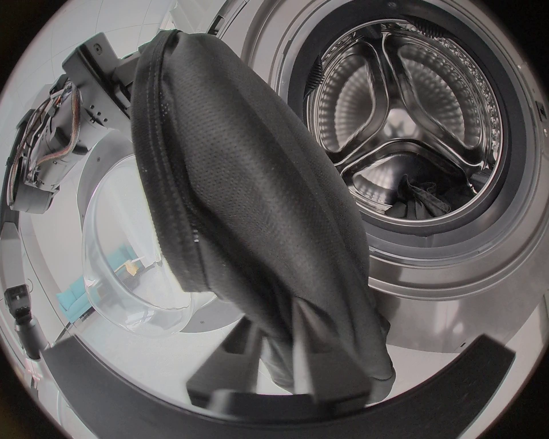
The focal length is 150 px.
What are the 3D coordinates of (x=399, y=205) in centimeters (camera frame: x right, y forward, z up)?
(30.3, 29.6, 3.2)

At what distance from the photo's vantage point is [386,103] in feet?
0.795

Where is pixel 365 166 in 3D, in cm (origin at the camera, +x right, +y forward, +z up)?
(26.9, 38.1, 15.5)

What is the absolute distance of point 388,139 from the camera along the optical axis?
29.2 centimetres

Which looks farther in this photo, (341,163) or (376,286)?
(341,163)

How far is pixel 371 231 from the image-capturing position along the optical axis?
0.637 feet

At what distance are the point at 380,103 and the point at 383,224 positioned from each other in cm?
30.4

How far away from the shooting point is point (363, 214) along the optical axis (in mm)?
229

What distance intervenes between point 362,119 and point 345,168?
0.154m

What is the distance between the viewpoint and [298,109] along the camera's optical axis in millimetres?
184

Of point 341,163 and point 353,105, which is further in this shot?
point 341,163

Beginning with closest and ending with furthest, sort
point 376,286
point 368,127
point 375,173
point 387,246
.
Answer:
1. point 387,246
2. point 376,286
3. point 368,127
4. point 375,173

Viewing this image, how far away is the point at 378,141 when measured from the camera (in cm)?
31.3

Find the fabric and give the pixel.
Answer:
(251, 195)

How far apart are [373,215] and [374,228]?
3.1cm

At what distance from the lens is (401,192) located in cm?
28.4

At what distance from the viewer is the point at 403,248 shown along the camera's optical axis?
6.02 inches

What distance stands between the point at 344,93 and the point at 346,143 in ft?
0.475
